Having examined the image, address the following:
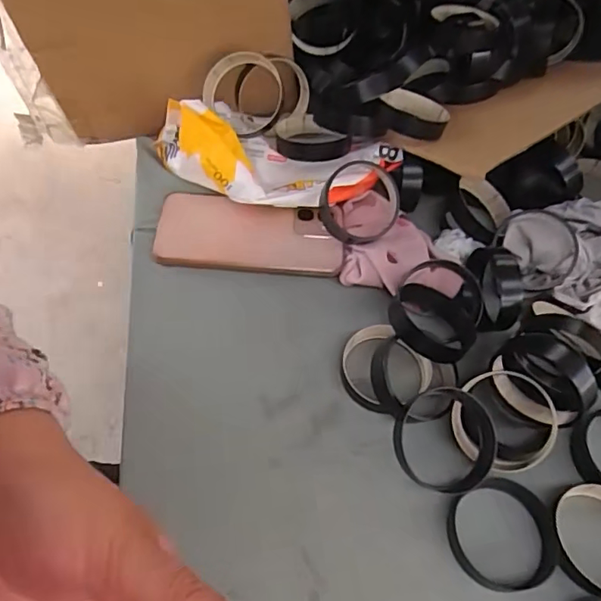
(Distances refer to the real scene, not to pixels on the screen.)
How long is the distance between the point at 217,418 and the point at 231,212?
19.3 cm

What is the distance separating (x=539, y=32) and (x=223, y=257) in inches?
14.45

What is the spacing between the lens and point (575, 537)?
37.0 cm

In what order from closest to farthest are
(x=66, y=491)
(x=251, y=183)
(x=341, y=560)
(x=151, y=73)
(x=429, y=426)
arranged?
(x=66, y=491) < (x=341, y=560) < (x=429, y=426) < (x=251, y=183) < (x=151, y=73)

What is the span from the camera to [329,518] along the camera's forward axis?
366mm

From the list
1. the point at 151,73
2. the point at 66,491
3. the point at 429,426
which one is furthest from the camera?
the point at 151,73

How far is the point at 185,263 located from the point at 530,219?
1.006ft

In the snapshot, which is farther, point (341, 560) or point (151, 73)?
point (151, 73)

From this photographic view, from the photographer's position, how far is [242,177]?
17.56 inches

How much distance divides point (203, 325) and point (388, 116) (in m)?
0.239

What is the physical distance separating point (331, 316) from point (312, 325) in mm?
18

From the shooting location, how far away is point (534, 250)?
47.0 centimetres

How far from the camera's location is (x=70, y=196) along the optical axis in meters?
1.245

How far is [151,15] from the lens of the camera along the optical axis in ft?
1.778

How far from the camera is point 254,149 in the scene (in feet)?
1.572

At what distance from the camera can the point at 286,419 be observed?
39.6cm

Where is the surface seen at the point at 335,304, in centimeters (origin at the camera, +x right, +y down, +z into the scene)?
(3.0, 0.4, 45.5)

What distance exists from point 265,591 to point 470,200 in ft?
1.284

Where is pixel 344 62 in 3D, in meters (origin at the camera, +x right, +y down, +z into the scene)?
(0.042, -0.228, 0.507)

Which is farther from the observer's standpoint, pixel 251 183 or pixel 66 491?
pixel 251 183

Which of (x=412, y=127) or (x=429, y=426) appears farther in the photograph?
(x=412, y=127)

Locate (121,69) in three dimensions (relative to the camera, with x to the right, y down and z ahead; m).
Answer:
(-0.212, -0.274, 0.627)

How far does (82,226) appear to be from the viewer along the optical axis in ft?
4.206
